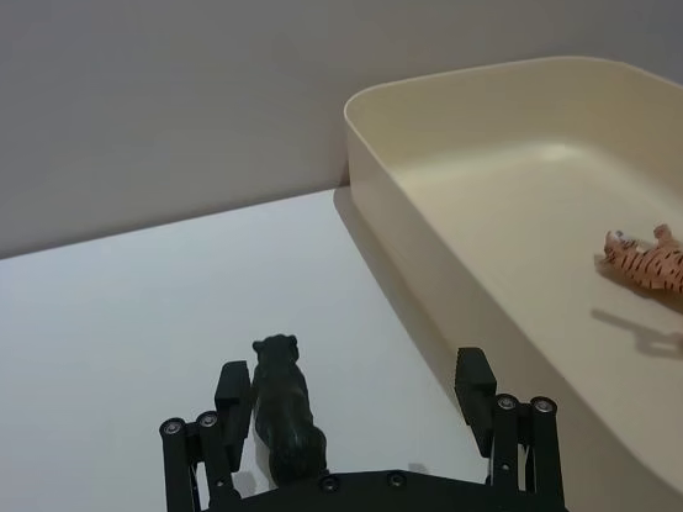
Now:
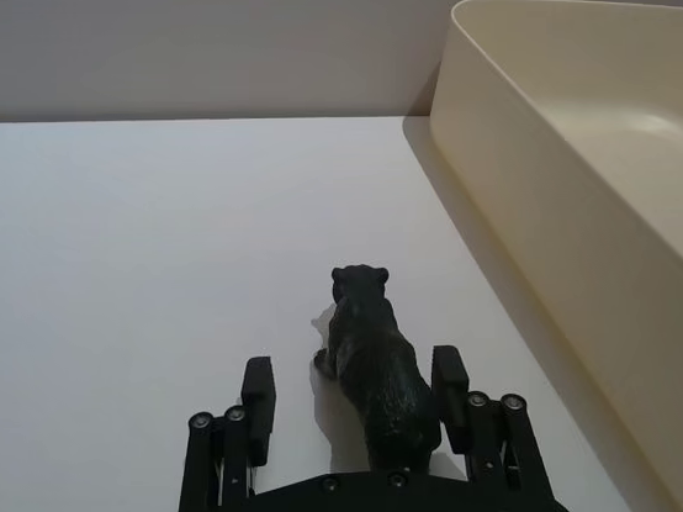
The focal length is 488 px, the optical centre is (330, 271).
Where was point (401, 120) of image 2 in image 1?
[332, 192]
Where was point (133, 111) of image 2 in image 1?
[105, 228]
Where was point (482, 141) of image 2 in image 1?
[380, 209]
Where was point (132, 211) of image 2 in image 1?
[106, 315]
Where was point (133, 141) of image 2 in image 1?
[106, 254]
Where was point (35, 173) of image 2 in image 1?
[29, 296]
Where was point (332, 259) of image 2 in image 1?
[268, 328]
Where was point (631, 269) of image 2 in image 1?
[472, 307]
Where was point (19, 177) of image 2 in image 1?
[16, 301]
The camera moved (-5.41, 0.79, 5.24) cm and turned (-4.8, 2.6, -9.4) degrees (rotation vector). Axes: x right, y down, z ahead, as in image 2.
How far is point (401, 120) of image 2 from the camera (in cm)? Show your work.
In image 1: (332, 192)
Lens distortion: small
Corrected for the turn = (332, 192) rotated by (4.8, -2.6, 9.4) degrees = (326, 149)
Shift in x = 326 - 401 = -75 px
Pixels from centre = 326 - 330 = -4 px
Depth = (focal length · move right - pixels from centre · move ahead) / shift = (488 · (-5.41) - (-4) · 5.24) / (-75) = (-2640.08 - (-20.96)) / (-75) = -2619.12 / (-75) = 34.9 cm
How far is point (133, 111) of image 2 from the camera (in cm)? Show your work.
In image 1: (105, 228)
Lens distortion: small
Corrected for the turn = (105, 228) rotated by (4.8, -2.6, 9.4) degrees = (88, 146)
Shift in x = 88 - 133 = -45 px
Pixels from centre = 88 - 330 = -242 px
Depth = (focal length · move right - pixels from centre · move ahead) / shift = (488 · (-5.41) - (-242) · 5.24) / (-45) = (-2640.08 - (-1268.08)) / (-45) = -1372 / (-45) = 30.5 cm
